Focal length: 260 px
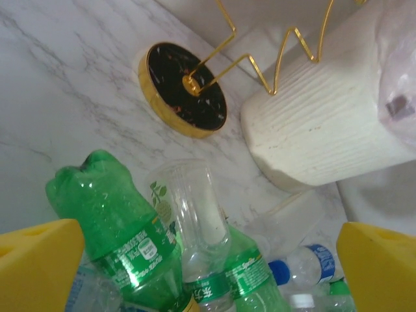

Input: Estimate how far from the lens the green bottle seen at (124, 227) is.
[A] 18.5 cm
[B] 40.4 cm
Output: [A] 18.5 cm
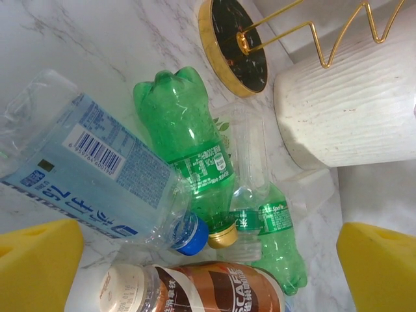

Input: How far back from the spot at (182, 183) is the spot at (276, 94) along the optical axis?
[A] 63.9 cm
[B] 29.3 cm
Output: [B] 29.3 cm
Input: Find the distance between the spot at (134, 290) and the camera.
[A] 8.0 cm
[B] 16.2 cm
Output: [B] 16.2 cm
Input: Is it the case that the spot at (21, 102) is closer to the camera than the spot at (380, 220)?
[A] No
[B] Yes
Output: [B] Yes
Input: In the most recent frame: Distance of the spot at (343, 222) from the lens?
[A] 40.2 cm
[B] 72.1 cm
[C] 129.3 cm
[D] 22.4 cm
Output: [B] 72.1 cm
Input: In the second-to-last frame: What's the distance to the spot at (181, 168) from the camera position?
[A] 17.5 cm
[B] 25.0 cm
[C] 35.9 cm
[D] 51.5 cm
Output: [B] 25.0 cm
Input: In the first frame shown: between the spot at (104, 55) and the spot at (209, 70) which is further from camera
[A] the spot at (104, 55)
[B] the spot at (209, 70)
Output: [B] the spot at (209, 70)
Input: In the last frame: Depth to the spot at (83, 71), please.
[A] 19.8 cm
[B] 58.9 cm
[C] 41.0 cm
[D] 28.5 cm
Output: [A] 19.8 cm
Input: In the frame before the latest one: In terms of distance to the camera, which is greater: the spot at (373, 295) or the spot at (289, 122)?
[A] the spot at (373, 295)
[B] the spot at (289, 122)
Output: [B] the spot at (289, 122)
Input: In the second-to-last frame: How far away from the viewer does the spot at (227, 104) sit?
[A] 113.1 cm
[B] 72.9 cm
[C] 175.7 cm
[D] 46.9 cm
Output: [D] 46.9 cm
